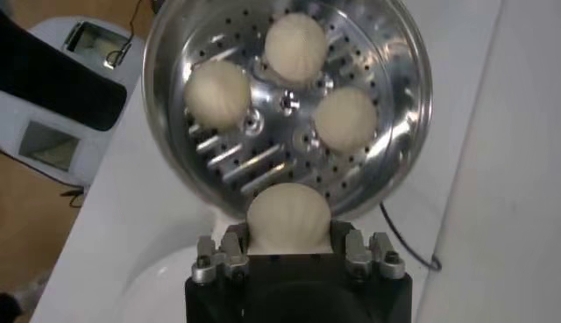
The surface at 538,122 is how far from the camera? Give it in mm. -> around 555 millimetres
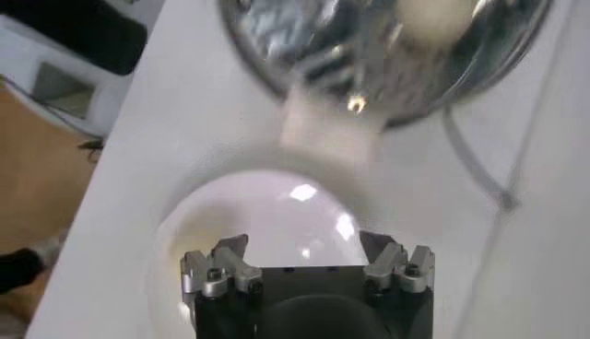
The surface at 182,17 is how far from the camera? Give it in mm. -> around 438 millimetres
